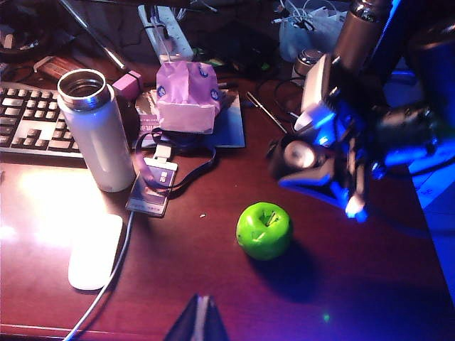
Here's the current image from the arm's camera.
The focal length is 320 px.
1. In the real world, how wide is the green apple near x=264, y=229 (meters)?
0.079m.
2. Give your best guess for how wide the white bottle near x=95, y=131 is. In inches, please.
2.7in.
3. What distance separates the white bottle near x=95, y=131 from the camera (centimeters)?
42.1cm.
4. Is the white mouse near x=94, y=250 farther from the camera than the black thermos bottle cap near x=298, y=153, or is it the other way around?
The white mouse.
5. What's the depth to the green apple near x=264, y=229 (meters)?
0.440m.
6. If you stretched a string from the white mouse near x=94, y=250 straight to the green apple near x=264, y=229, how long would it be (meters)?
0.244m.
